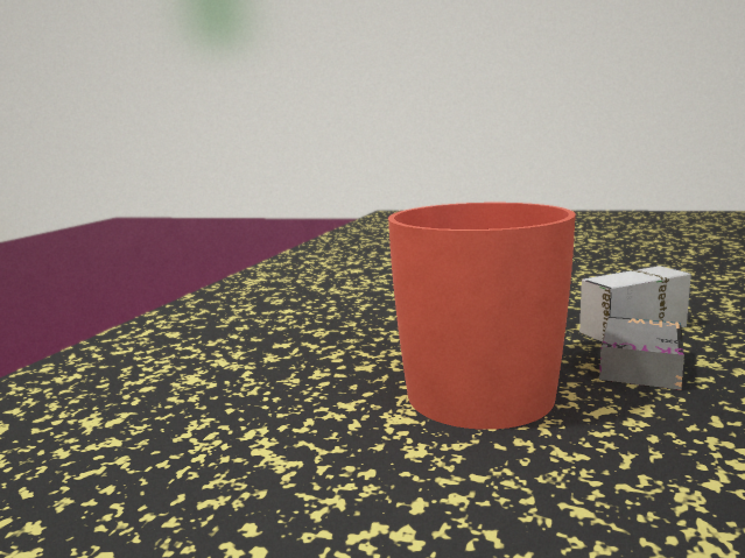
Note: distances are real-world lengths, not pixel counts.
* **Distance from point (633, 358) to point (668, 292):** 99 mm
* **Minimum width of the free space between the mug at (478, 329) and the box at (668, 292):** 35 mm
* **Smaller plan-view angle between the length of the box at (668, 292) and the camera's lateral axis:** 22 deg
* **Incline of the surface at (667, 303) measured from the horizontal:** 90 deg
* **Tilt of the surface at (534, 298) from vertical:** 3 deg
